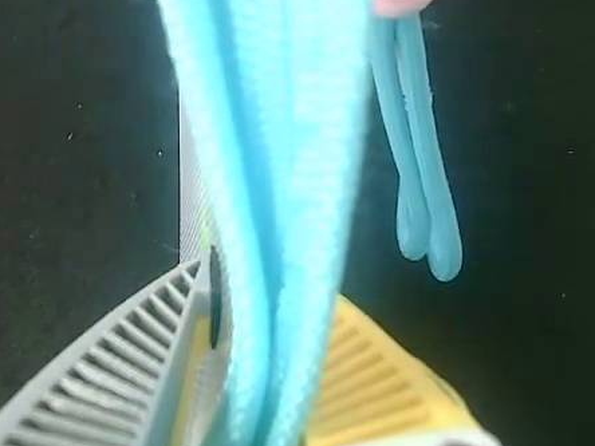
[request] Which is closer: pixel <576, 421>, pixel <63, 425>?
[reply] Pixel <63, 425>.
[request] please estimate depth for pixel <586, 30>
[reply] 0.302 meters.
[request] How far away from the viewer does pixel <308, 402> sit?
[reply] 0.098 meters.
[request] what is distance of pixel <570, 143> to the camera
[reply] 0.278 meters.
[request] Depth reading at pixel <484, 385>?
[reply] 0.243 meters.
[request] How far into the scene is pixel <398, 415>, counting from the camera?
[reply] 0.093 meters.
